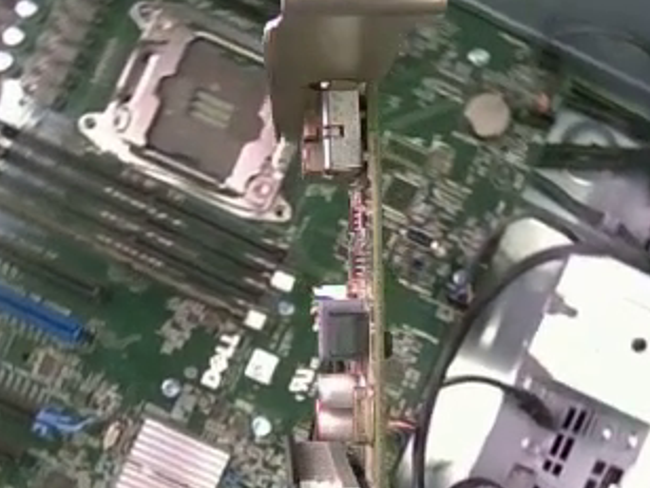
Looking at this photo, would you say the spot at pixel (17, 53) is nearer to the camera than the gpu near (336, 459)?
No
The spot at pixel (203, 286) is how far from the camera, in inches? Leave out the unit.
14.6
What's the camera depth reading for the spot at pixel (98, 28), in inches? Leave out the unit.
15.1
